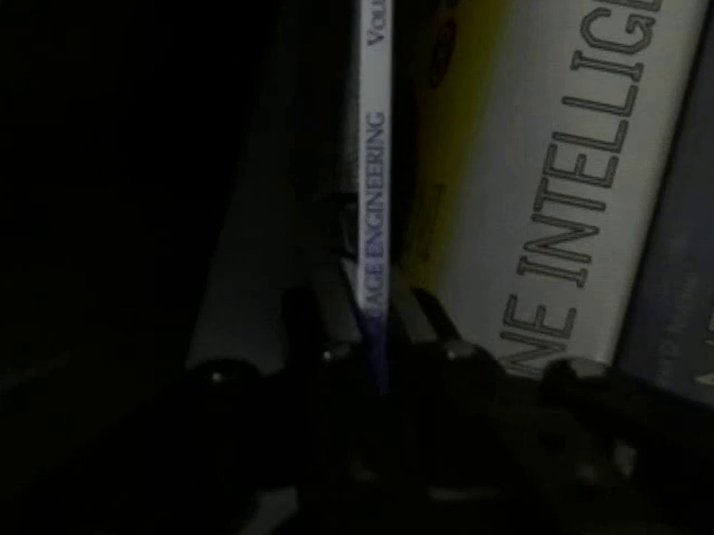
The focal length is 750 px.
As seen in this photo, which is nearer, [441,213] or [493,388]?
[493,388]

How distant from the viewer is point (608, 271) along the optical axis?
17.5cm

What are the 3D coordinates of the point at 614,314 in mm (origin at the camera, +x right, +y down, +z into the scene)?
(54, 10, 177)

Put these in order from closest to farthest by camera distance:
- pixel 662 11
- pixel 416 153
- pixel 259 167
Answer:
pixel 662 11 → pixel 416 153 → pixel 259 167

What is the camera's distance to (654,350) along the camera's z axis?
0.179 m

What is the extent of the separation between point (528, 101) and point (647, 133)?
0.080 feet

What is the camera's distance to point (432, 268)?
182mm

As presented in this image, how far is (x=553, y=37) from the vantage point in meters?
0.169

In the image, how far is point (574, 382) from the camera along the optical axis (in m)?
0.131

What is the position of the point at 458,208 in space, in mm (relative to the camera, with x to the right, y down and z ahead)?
(22, -14, 176)

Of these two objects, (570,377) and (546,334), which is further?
(546,334)

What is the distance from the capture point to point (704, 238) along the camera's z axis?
17.4 centimetres

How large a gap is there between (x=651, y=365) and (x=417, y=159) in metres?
0.077

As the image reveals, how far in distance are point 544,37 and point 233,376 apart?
10.1 cm

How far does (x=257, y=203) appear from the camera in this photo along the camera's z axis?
0.970 ft

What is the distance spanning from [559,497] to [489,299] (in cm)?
8.5

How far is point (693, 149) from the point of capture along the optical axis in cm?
17.1
